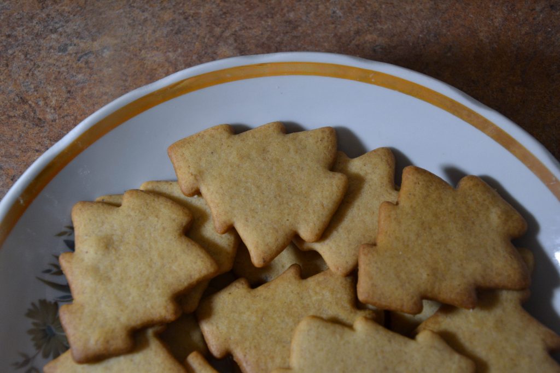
Prompt: Would the cookie at [262, 182] make it through a 5 in-wide passage?
Response: yes

Prompt: Could you estimate how far the cookie at [262, 182] is from the camera, in inches?
Response: 10.5

